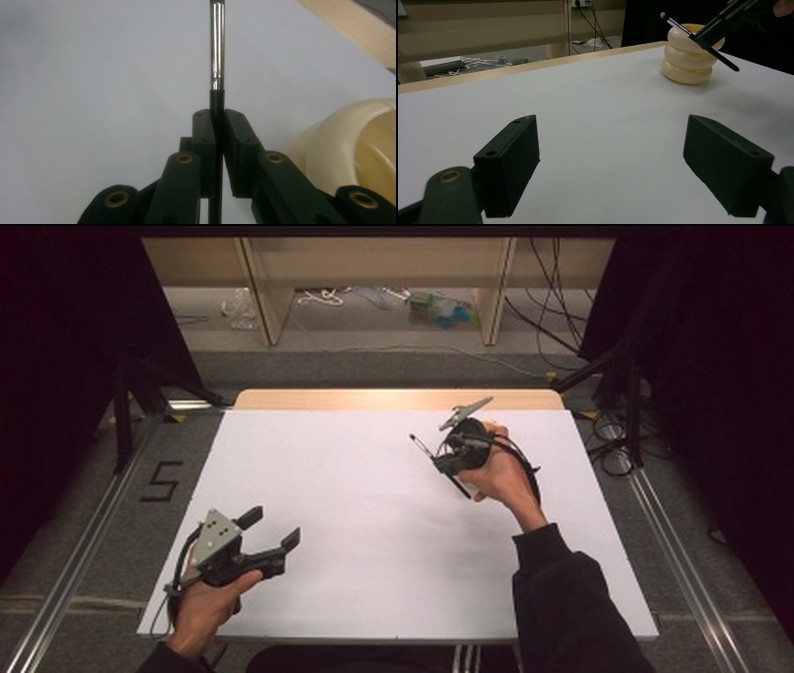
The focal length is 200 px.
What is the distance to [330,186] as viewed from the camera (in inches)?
4.31

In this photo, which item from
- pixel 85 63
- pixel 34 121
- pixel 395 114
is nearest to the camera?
pixel 395 114

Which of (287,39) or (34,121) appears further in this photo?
(287,39)

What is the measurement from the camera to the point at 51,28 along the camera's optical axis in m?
0.259

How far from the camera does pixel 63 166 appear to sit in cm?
19.8

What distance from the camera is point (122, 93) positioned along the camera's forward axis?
22.8cm

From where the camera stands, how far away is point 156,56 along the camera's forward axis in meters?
0.246

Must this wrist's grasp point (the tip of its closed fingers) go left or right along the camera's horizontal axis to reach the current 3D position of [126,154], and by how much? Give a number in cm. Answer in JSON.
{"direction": "left", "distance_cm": 8.0}

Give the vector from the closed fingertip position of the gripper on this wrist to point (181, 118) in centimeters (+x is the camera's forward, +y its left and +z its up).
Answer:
(10.6, 2.6, 0.0)

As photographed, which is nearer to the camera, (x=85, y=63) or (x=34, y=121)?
(x=34, y=121)

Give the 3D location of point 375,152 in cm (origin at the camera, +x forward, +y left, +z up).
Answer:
(16.8, -14.8, -3.4)

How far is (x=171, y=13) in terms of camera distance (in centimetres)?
27.0

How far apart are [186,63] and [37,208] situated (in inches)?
8.15

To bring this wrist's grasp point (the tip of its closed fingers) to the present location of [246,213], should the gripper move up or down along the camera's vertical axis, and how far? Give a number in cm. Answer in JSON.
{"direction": "down", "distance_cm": 8.7}

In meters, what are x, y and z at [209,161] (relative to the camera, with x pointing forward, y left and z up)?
(0.072, -0.004, -0.018)

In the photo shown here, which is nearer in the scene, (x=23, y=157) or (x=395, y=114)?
(x=395, y=114)

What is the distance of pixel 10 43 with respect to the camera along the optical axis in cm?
25.0

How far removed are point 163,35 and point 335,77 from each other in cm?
21.6

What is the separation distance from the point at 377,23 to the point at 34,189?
0.463 meters

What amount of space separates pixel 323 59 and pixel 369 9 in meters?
0.139

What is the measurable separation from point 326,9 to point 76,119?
1.174 ft

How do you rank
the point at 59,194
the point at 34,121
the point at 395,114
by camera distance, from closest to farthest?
the point at 395,114 → the point at 59,194 → the point at 34,121

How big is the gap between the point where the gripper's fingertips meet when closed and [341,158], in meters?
0.071

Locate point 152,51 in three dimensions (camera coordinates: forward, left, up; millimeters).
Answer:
(249, 55, 75)

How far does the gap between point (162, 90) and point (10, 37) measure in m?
0.206

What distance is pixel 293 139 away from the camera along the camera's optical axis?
7.84 inches

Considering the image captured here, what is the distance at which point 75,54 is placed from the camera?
0.246 metres
